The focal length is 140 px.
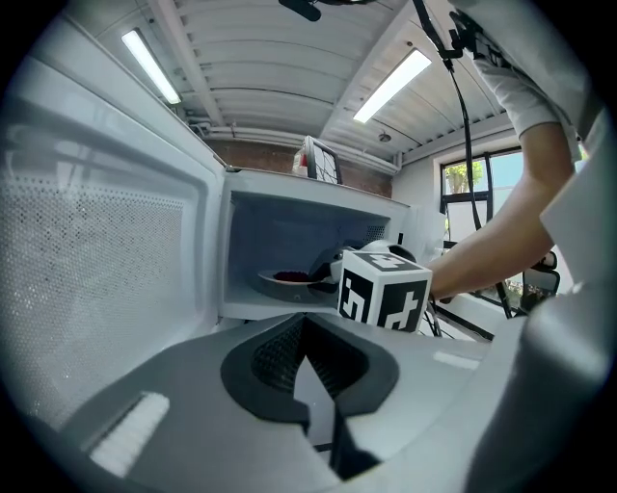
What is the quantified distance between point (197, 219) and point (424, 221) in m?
3.30

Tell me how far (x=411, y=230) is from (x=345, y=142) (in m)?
3.31

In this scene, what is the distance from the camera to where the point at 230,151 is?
246.2 cm

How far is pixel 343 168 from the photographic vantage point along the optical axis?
296.7cm

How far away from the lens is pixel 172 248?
0.367 ft

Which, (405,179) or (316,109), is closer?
(316,109)

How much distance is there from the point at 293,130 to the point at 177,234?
3350mm

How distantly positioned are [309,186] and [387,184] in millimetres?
3866

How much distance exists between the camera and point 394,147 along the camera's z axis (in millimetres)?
2525

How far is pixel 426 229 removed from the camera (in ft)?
7.62

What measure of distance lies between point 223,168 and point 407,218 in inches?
13.17

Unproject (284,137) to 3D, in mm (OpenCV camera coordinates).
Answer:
(-402, -1929, 2276)

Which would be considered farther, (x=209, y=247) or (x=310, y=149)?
(x=310, y=149)

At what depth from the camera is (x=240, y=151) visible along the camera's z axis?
2.50m

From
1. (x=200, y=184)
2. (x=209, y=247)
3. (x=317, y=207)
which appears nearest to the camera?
(x=200, y=184)

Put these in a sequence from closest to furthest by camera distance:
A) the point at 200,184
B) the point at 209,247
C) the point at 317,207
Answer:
the point at 200,184
the point at 209,247
the point at 317,207

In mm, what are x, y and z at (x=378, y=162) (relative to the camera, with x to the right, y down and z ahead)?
(1499, -1722, 2662)

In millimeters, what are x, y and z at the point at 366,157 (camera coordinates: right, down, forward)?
(1205, -1751, 2580)

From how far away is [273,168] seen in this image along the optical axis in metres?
2.70

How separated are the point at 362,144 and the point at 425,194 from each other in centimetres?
167.3

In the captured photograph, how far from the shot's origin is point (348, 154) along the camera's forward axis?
2.64 m

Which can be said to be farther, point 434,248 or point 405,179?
point 405,179

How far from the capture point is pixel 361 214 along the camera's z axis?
0.878 ft
